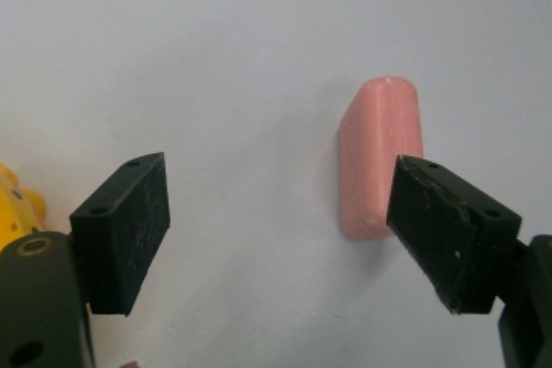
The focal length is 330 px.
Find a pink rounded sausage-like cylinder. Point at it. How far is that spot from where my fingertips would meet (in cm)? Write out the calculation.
Where the fingertips would meet: at (272, 169), depth ≈ 10.8 cm
Pink rounded sausage-like cylinder: at (381, 121), depth ≈ 16.0 cm
Ahead = object depth - fingertip depth = 16.0 - 10.8 = 5.2 cm
Right of the fingertips ≈ 5.4 cm
Down from the fingertips ≈ -2.5 cm
Distance = √(ahead² + right² + down²) = √(5.2² + 5.4² + (-2.5)²) = 7.9 cm
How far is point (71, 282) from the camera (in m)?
0.061
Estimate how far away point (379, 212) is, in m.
0.148
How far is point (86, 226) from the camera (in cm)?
7.2
